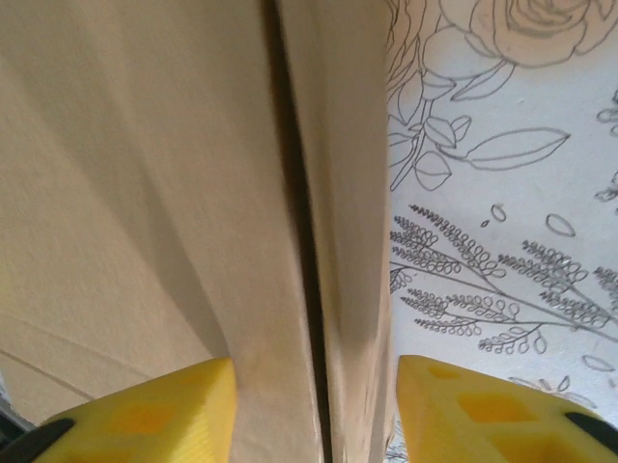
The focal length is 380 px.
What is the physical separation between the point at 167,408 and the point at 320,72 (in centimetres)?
8.3

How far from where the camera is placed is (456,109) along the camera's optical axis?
0.09 m

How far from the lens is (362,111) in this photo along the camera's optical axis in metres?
0.10

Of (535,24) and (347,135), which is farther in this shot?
(347,135)

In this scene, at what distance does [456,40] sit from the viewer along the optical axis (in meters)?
0.08

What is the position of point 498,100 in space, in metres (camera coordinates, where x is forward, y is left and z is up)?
(0.084, -0.042, 0.029)

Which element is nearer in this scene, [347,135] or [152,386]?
[152,386]

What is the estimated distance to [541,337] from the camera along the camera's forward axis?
9.7 cm

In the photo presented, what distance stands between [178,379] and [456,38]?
0.10m

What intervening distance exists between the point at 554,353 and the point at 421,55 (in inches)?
3.24

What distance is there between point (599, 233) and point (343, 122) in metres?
0.07

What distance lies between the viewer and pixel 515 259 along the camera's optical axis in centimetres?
9.4

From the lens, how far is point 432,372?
0.08 meters

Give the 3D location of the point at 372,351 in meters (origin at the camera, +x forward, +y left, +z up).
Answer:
(0.118, -0.019, -0.038)

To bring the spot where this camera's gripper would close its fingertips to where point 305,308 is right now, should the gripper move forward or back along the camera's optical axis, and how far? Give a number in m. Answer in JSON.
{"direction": "forward", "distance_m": 0.024}

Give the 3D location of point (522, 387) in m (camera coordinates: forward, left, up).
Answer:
(0.072, -0.041, -0.030)

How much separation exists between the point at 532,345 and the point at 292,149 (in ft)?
0.27

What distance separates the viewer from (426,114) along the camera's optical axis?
9.2 centimetres

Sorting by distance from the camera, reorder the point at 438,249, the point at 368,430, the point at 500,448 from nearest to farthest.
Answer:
the point at 500,448
the point at 438,249
the point at 368,430

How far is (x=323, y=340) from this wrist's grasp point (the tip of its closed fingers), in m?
0.03

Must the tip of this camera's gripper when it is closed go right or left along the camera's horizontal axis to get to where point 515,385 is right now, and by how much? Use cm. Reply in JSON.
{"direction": "right", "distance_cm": 3.8}

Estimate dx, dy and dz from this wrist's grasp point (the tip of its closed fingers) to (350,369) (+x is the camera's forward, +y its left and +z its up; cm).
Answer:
(2.6, -1.1, -0.8)

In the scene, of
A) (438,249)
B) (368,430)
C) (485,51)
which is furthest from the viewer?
(368,430)

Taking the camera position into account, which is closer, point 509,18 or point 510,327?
point 509,18

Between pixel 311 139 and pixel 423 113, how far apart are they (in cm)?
2.9

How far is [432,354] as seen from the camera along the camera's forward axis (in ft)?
0.37

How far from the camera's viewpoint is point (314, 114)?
99mm
